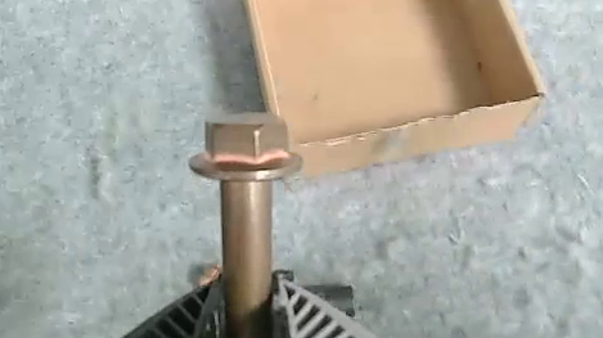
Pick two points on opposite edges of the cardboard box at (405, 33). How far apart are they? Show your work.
Physical size ≈ 15.2 cm
Edge pixels: (257, 63), (512, 12)
Size in pixels = √((512 − 257)² + (63 − 12)²) = 260 px
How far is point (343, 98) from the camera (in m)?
0.385
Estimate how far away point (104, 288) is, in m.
0.349
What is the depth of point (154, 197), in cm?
36.9
